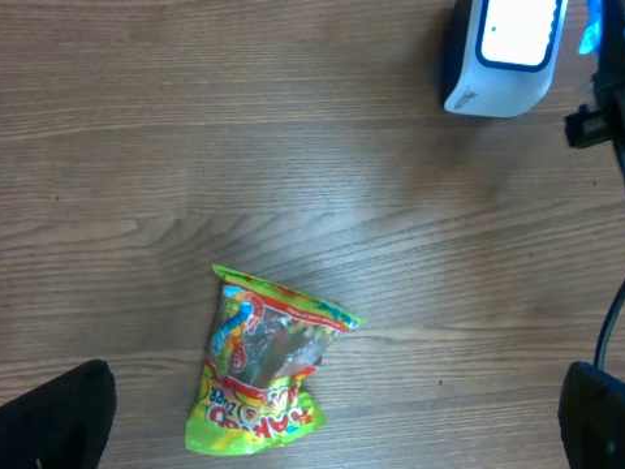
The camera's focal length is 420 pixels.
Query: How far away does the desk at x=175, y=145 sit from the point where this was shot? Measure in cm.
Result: ~41 centimeters
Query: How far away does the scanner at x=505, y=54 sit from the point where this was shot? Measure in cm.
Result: ~37 centimeters
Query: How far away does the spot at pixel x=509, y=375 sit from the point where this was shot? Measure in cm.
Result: ~42 centimeters
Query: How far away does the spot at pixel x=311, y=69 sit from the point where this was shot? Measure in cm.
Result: ~43 centimeters
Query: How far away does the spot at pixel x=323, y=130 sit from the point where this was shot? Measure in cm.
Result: ~43 centimeters
